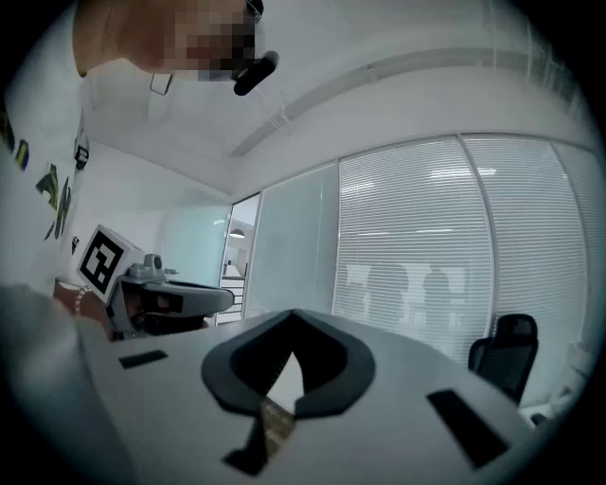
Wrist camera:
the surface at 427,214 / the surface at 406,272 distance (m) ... 0.4
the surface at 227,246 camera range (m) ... 2.4
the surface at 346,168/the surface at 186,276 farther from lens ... surface at 186,276
